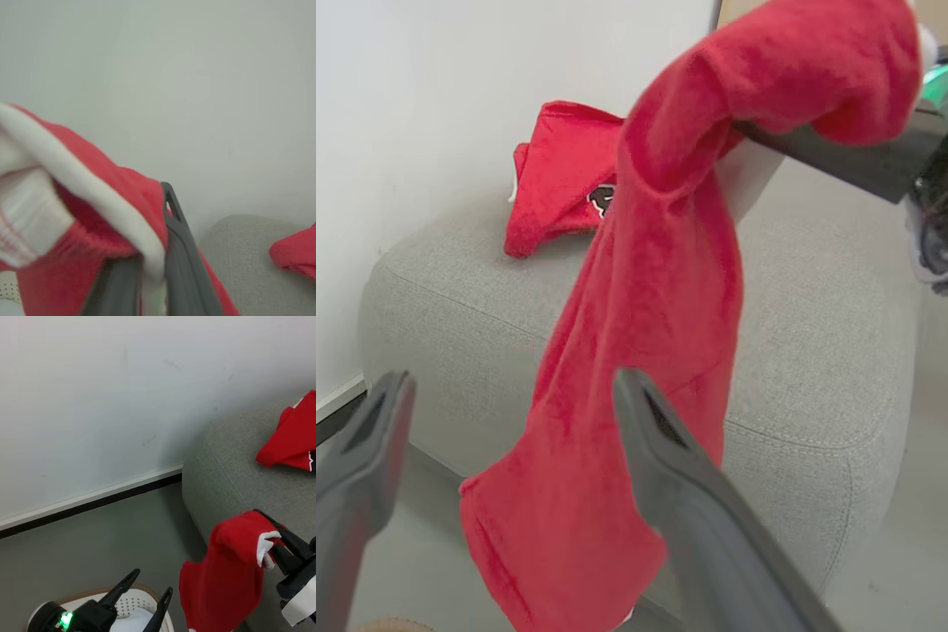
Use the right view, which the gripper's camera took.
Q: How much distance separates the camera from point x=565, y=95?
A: 98.5 centimetres from the camera.
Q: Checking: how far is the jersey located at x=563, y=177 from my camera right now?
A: The jersey located at x=563, y=177 sits about 51.6 centimetres away.
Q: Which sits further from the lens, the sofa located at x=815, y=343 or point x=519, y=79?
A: Point x=519, y=79, by depth.
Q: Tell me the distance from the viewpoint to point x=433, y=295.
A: Estimated at 50.8 centimetres.
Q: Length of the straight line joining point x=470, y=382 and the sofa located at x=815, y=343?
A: Just about 31.2 centimetres.
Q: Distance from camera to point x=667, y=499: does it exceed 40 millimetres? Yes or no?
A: yes
